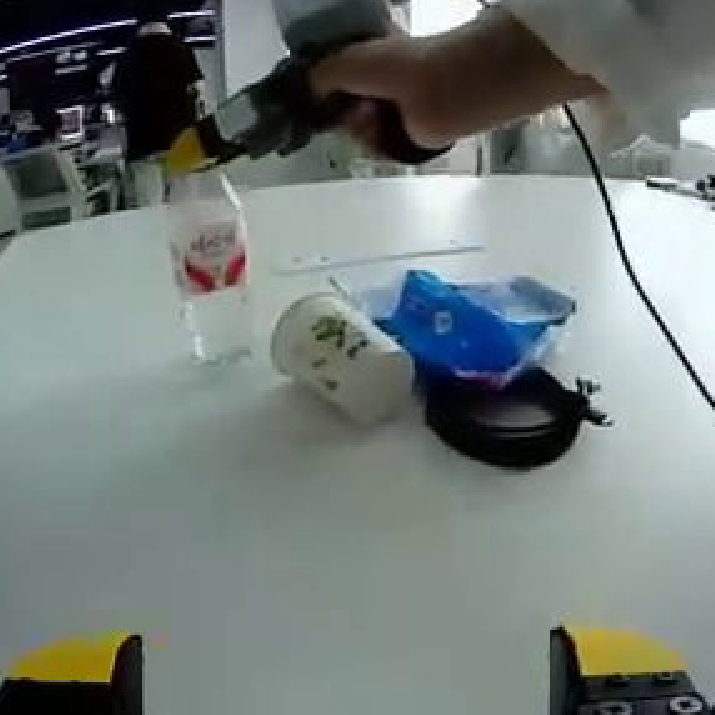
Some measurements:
If an object sitting exactly at the photo's centre swapped places with the blue packet at (473,328), which way would that object move, left or right? -> right
From the camera's view, which side of the paper cup should you push, left or right, to slide it toward the blue packet at (473,328)? -> left
